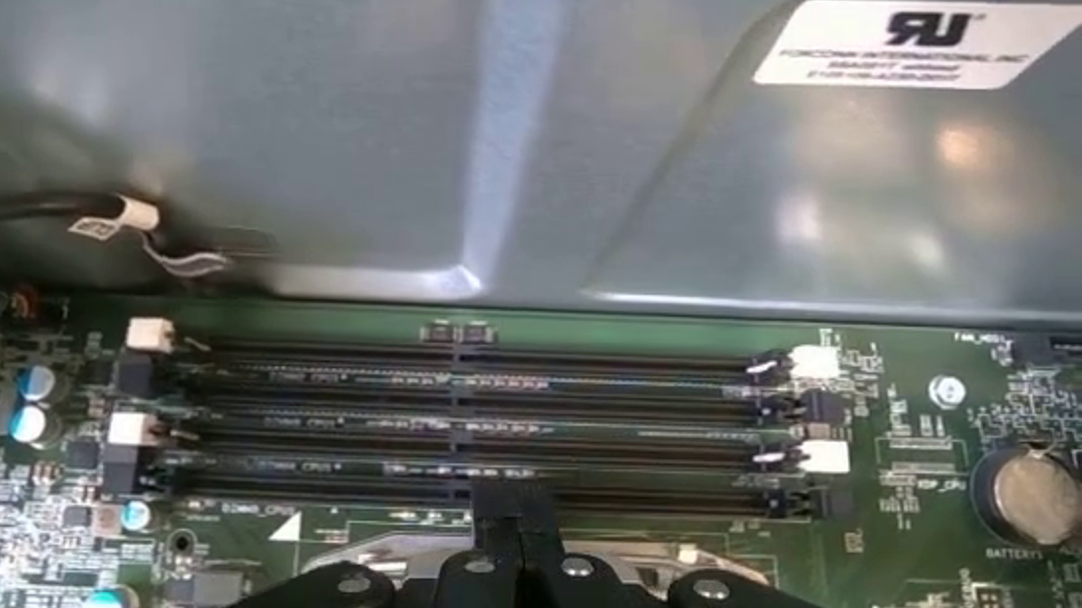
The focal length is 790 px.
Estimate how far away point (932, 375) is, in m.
0.188
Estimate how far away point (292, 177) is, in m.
0.134
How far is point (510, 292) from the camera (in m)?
0.180
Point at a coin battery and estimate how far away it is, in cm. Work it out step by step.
Pixel: (1029, 492)
Endpoints: (1025, 444), (1025, 543)
Size in pixels = 543 - 444 = 99 px
Real size ~ 2.2 cm
Distance from the camera = focal length * real size / size in pixels = 790 * 2.2 / 99 = 17.6 cm
